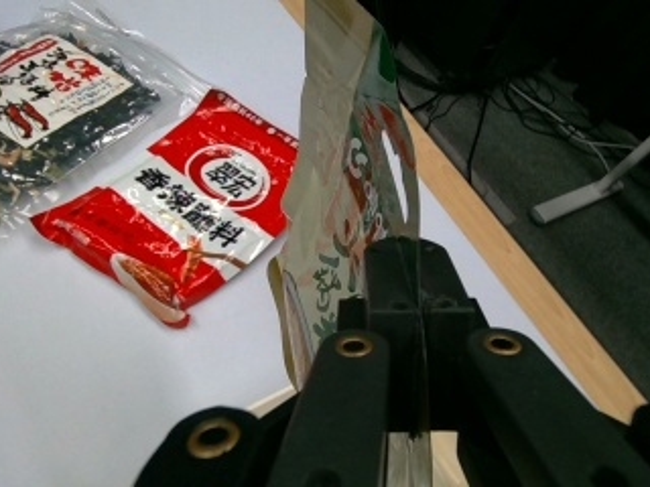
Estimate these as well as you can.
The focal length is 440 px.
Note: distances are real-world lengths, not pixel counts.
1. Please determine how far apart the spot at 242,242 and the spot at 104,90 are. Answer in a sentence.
The distance separating the spot at 242,242 and the spot at 104,90 is roughly 209 mm.
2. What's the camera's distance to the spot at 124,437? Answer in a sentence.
The distance from the camera to the spot at 124,437 is 313 mm.
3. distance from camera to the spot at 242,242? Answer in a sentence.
As far as I can tell, the spot at 242,242 is 395 mm from the camera.
